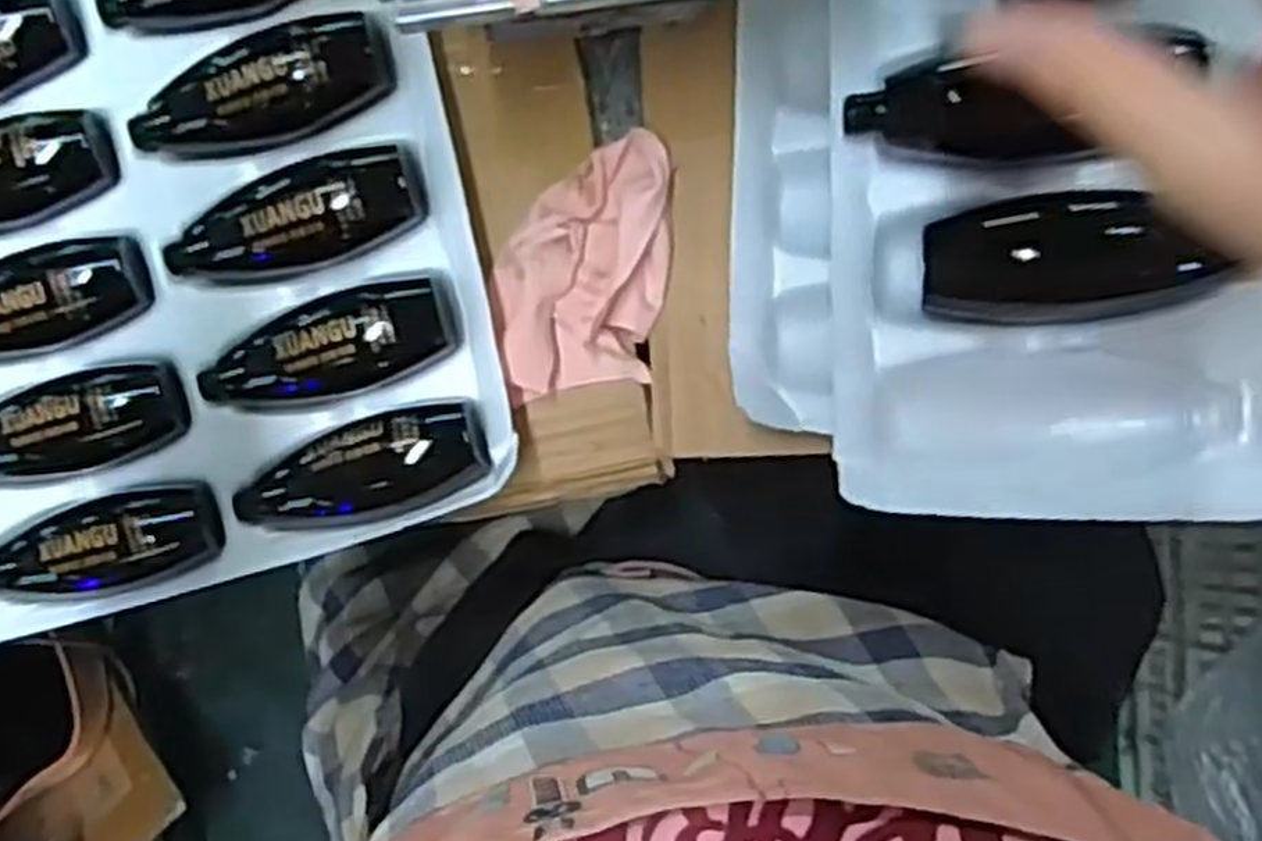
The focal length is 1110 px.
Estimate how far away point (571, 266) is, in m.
0.42
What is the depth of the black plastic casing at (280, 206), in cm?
42.7
